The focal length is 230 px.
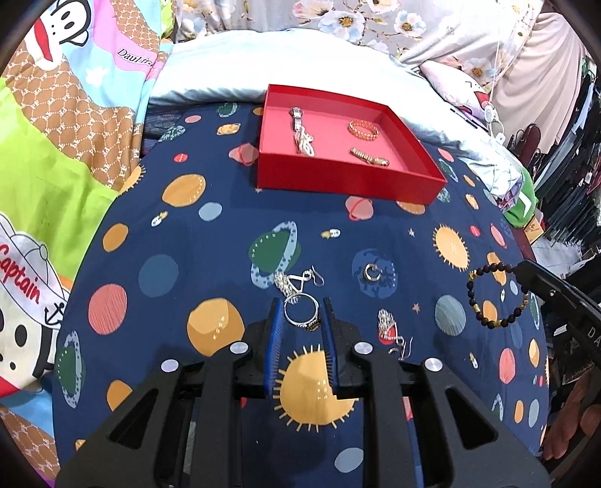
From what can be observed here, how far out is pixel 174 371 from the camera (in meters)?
0.061

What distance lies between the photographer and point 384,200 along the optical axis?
27.6 centimetres

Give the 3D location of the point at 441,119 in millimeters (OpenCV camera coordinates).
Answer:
(400, -354, 497)

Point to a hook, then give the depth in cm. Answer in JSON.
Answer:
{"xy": [403, 347], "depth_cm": 17.9}

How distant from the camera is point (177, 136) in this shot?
11.52 inches

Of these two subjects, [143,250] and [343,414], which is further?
[143,250]

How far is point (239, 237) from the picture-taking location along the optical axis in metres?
0.211

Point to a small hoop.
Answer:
(372,271)

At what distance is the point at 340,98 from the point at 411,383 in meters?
0.448

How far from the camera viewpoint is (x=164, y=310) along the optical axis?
160 mm

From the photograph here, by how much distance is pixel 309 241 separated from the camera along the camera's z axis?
0.223 m

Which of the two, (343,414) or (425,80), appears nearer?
(343,414)

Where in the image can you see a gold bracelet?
[363,130]

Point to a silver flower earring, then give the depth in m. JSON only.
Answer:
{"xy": [295, 282], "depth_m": 0.197}

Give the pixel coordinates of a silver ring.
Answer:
[301, 312]

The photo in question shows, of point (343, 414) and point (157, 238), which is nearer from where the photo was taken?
point (343, 414)

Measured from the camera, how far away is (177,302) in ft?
0.545

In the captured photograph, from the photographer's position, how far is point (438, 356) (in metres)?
0.177

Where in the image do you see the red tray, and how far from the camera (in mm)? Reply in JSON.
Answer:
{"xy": [338, 180], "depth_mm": 248}

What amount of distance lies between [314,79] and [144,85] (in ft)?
1.211

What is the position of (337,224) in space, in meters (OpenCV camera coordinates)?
(0.039, -0.020, 0.240)

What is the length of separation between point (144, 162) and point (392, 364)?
0.347m

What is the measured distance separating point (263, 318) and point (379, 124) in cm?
43.5
